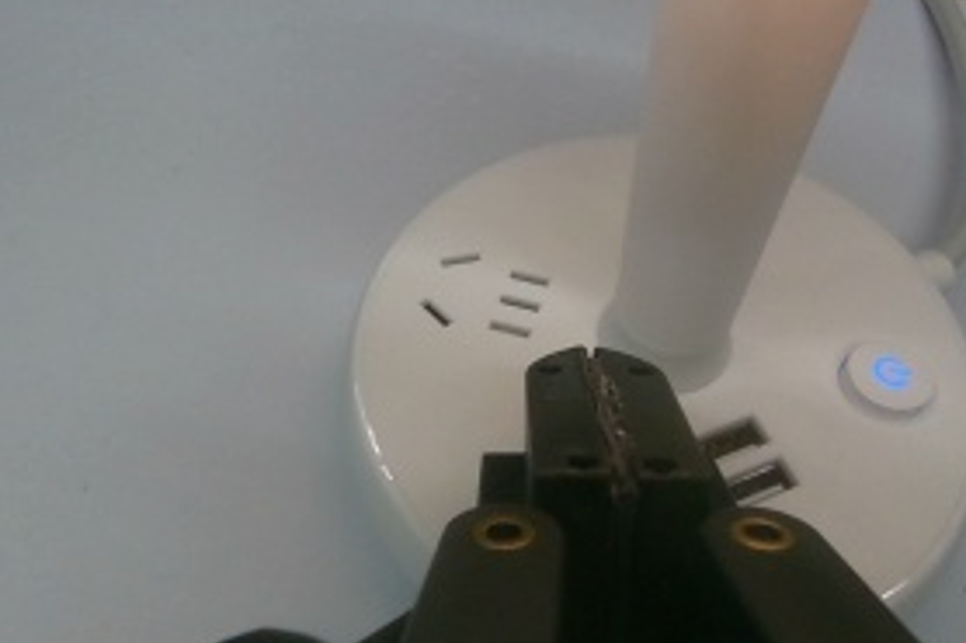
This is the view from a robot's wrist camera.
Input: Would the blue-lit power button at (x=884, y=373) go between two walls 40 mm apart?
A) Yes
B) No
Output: A) Yes
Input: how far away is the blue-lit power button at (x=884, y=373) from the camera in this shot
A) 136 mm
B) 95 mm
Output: A) 136 mm
